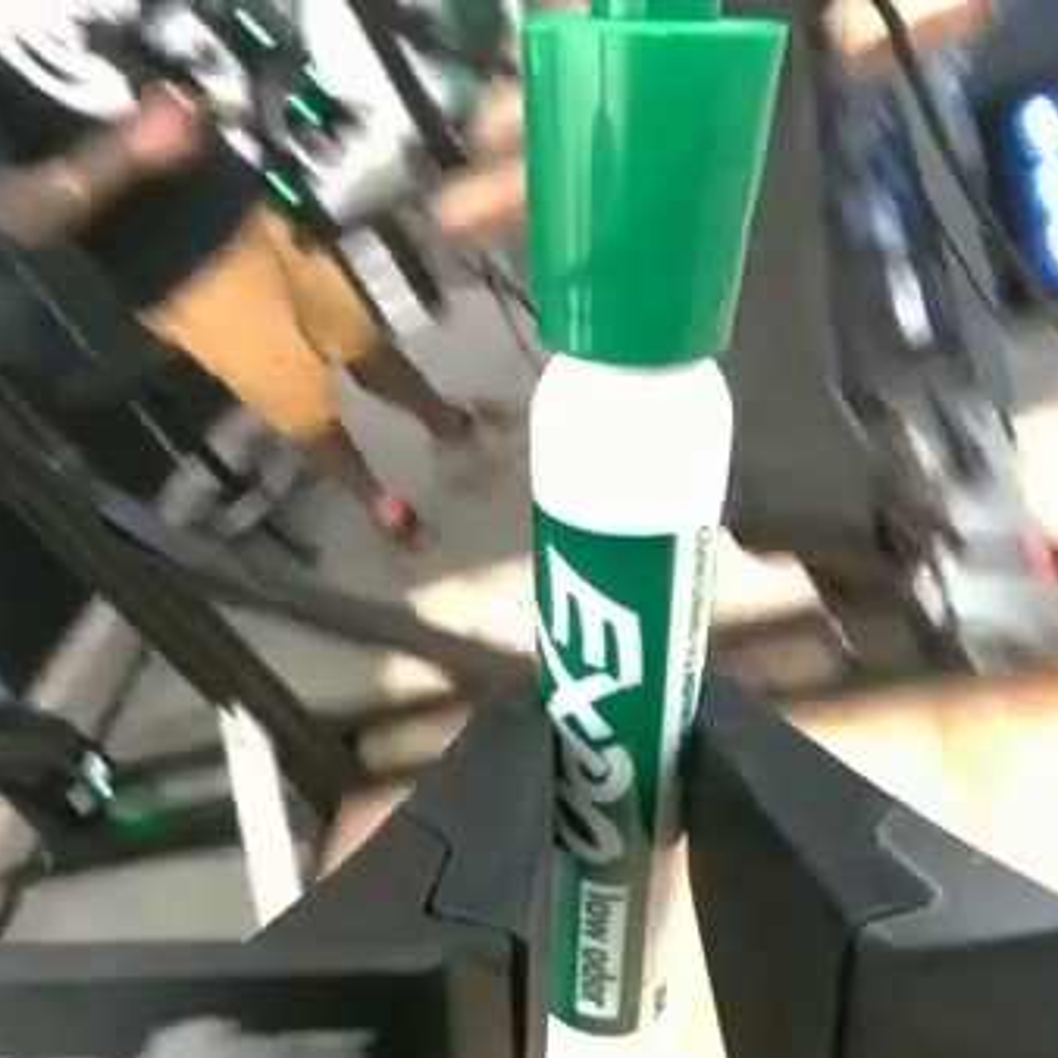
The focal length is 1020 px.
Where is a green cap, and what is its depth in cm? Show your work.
Position in the image: (649, 76)
Opposite edges: (530, 183), (755, 183)
Apparent size = 755 − 530 = 225 px
Actual size ≈ 1.5 cm
Depth = focal length × actual size / apparent size = 1020 × 1.5 / 225 = 6.8 cm
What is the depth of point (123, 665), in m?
2.809
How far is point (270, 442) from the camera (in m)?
3.190
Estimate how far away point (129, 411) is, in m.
3.108
